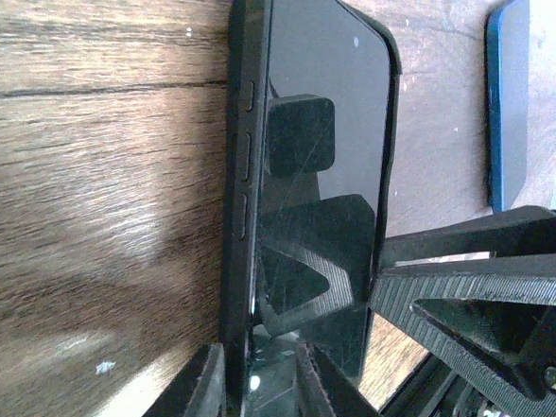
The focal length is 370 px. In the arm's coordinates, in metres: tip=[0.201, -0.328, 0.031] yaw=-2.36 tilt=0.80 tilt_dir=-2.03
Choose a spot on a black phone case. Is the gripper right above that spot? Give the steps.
Black phone case: pixel (250, 37)
Spot straight below the gripper: (239, 353)
Offset right in the image ≈ 0.010 m
Offset up in the image ≈ 0.083 m
Image right, in the arm's axes = (cos(yaw), sin(yaw)) = (cos(-2.36), sin(-2.36)) = (-0.710, -0.704)
Image up, in the arm's axes = (-sin(yaw), cos(yaw)) = (0.704, -0.710)
Move = offset right · image right + offset up · image up = 0.010 · (-0.710, -0.704) + 0.083 · (0.704, -0.710) = (0.051, -0.066) m
Goal = tip + move = (0.201, -0.328) + (0.051, -0.066) = (0.252, -0.394) m
Distance to move = √(0.051² + (-0.066)²) = 0.083 m
Lined up (within 0.02 m)? 0.083 ≥ 0.02, so no
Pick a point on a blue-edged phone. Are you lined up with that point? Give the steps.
Blue-edged phone: pixel (509, 21)
Spot straight below the gripper: (239, 353)
Offset right in the image ≈ 0.235 m
Offset up in the image ≈ 0.136 m
Image right, in the arm's axes = (cos(yaw), sin(yaw)) = (cos(-2.36), sin(-2.36)) = (-0.710, -0.704)
Image up, in the arm's axes = (-sin(yaw), cos(yaw)) = (0.704, -0.710)
Move = offset right · image right + offset up · image up = 0.235 · (-0.710, -0.704) + 0.136 · (0.704, -0.710) = (-0.071, -0.262) m
Goal = tip + move = (0.201, -0.328) + (-0.071, -0.262) = (0.130, -0.590) m
Distance to move = √((-0.071)² + (-0.262)²) = 0.271 m
Lined up (within 0.02 m)? 0.271 ≥ 0.02, so no
